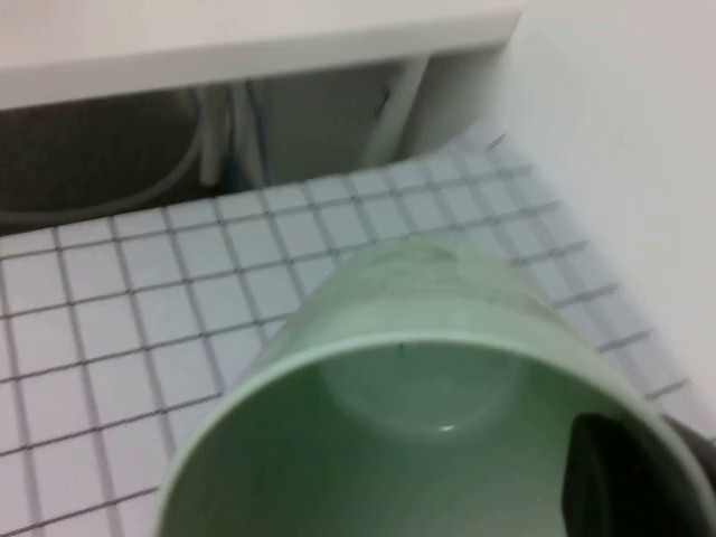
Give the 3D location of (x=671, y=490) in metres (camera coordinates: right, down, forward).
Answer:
(0.043, 0.028, 0.090)

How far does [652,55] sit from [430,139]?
302mm

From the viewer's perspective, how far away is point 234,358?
0.475 metres

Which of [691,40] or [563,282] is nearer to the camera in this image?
[691,40]

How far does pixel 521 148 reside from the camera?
25.70 inches

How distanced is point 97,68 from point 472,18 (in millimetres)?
316

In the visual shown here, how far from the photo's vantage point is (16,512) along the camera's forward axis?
15.27 inches

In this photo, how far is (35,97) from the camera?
0.455m

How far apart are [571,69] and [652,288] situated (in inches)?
7.70

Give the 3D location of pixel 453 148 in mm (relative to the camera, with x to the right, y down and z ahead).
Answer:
(102, -125, 661)

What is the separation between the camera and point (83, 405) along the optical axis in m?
0.432

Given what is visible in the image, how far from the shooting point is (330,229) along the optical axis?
566mm

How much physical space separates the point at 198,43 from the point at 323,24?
0.105 meters

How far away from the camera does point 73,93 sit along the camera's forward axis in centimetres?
46.5

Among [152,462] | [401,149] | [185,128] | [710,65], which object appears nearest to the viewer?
[152,462]

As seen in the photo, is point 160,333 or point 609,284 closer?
point 160,333

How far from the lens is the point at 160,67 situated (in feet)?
1.592

